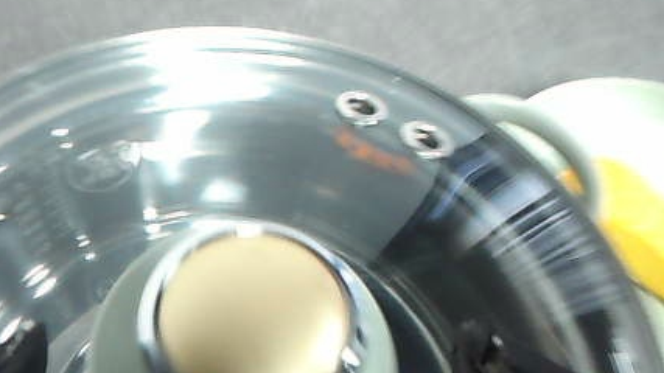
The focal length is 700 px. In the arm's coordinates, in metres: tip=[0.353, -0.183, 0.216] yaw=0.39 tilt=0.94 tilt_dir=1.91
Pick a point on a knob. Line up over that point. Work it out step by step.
Knob: at (251, 356)
Where the gripper would land: (250, 361)
Gap right in the picture ≈ 0.000 m
Gap up in the picture ≈ 0.001 m
Picture right, in the arm's axes = (cos(yaw), sin(yaw)) = (cos(0.39), sin(0.39)) = (0.925, 0.380)
Picture up, in the arm's axes = (-sin(yaw), cos(yaw)) = (-0.380, 0.925)
Move = gap right × picture right + gap up × picture up = 0.000 × (0.925, 0.380) + 0.001 × (-0.380, 0.925) = (0.000, 0.001) m
Goal = tip + move = (0.353, -0.183) + (0.000, 0.001) = (0.353, -0.182) m
Distance to move = √(0.000² + 0.001²) = 0.001 m
Lined up to begin with (within 0.02 m)? 0.001 < 0.02, so yes
